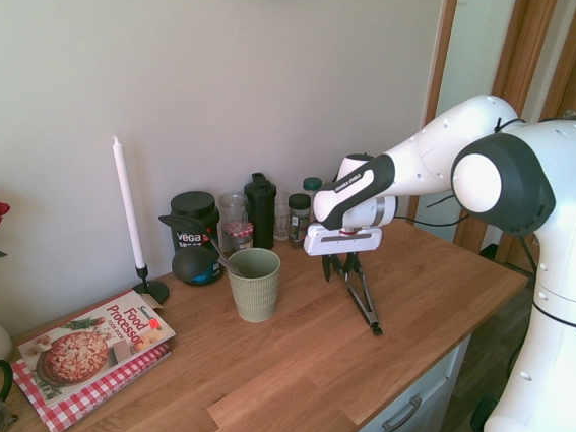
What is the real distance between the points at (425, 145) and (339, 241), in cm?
42.7
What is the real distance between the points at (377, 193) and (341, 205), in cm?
9.0
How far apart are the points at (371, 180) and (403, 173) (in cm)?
5.8
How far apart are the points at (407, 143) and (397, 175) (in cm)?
5.2
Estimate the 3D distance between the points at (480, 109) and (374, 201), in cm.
31.6
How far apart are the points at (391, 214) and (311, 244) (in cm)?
21.5
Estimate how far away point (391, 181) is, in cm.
65.7
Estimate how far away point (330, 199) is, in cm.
79.4
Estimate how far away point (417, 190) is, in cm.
65.2
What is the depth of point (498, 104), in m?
0.523
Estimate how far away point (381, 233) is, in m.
1.004
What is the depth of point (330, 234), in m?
0.974
